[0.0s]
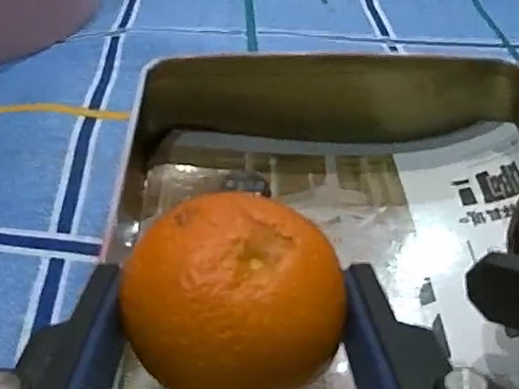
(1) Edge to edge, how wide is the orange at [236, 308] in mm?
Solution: approx. 45 mm
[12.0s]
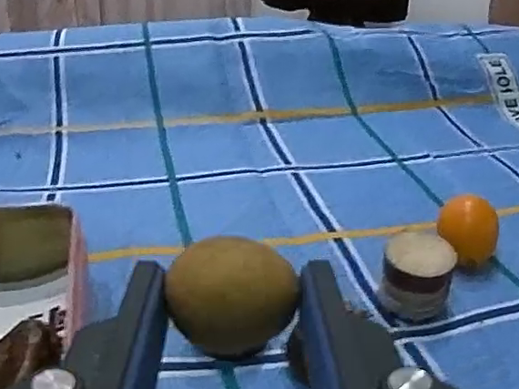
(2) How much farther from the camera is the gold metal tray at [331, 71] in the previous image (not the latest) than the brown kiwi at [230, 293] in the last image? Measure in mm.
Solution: 99 mm
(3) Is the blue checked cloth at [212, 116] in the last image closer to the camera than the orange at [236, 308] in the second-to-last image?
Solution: nope
